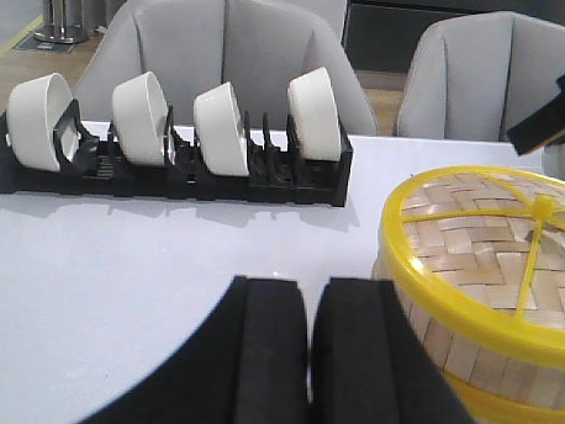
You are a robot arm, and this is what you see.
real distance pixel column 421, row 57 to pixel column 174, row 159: 0.55 m
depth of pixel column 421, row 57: 1.07 m
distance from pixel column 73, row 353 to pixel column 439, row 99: 0.78 m
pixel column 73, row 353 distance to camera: 0.50 m
